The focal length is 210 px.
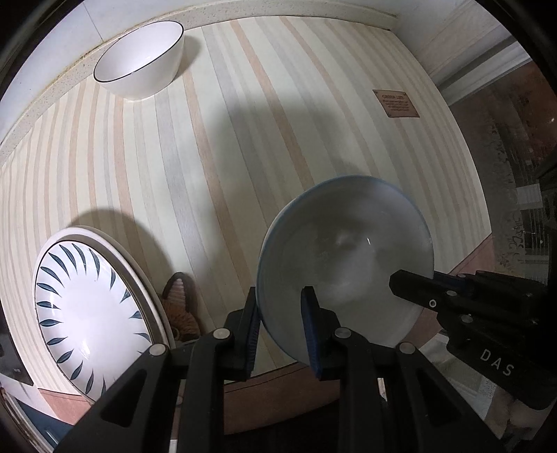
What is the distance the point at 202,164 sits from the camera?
19.6cm

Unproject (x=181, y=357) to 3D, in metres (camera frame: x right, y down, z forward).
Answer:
(-0.038, 0.046, 0.065)

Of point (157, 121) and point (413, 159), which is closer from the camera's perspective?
point (157, 121)

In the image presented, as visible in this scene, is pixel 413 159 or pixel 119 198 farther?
pixel 413 159

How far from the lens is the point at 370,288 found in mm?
157

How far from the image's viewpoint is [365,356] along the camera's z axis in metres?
0.061

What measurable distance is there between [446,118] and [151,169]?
47.5 cm

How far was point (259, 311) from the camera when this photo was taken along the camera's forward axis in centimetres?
10.2

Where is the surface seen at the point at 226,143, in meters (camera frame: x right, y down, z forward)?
(-0.055, -0.095, 0.200)

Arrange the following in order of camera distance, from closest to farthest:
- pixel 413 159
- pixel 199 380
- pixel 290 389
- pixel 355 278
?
1. pixel 199 380
2. pixel 355 278
3. pixel 290 389
4. pixel 413 159

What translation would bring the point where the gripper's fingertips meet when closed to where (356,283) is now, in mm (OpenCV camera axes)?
(61, 4, 32)

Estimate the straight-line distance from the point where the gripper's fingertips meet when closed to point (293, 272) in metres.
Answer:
0.032

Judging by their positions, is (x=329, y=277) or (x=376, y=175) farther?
(x=376, y=175)

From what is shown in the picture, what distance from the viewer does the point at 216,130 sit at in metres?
0.199

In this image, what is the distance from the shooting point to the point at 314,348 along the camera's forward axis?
7.2cm

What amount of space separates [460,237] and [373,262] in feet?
0.762

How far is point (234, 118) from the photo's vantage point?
0.203 metres

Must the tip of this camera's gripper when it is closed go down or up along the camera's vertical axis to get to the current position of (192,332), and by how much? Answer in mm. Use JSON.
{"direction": "down", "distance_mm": 59}

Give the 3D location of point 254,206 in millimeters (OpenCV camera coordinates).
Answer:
(-25, -28, 202)

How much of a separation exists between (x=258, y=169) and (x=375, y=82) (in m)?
0.234

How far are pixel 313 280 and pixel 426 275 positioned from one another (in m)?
0.090

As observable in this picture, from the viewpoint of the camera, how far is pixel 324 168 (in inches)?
8.49

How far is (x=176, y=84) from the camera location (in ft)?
0.635

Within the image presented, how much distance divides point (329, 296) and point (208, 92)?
25.1 centimetres

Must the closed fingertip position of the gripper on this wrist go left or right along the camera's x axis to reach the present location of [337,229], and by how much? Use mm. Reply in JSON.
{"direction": "right", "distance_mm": 43}

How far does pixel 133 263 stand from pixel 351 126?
271 mm

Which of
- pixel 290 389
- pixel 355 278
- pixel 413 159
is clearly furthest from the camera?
pixel 413 159
